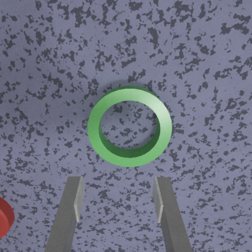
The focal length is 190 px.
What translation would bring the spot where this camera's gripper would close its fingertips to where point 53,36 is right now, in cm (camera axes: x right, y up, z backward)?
(-7.9, 15.3, -6.4)

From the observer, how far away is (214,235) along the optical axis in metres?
0.325

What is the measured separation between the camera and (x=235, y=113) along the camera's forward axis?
25.1cm

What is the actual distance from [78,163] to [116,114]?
0.094 m

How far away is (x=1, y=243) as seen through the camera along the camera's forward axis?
1.107 feet

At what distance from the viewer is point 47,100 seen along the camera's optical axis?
0.244m

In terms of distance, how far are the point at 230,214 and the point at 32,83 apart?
352mm

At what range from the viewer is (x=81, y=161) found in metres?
0.277

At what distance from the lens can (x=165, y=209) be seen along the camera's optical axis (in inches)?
4.91

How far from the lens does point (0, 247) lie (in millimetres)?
341

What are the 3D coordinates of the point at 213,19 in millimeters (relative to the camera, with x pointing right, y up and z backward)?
(95, 117, -213)

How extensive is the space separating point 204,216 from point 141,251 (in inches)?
5.12

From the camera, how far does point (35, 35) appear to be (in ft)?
0.712

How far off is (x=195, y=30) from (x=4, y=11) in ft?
0.709

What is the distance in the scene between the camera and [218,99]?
0.802ft

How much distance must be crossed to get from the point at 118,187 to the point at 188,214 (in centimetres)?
12.2

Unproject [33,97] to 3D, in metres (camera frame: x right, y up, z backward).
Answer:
(-0.122, 0.037, -0.243)

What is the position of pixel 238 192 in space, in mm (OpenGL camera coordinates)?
(167, -99, -294)

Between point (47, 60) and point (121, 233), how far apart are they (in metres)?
0.298
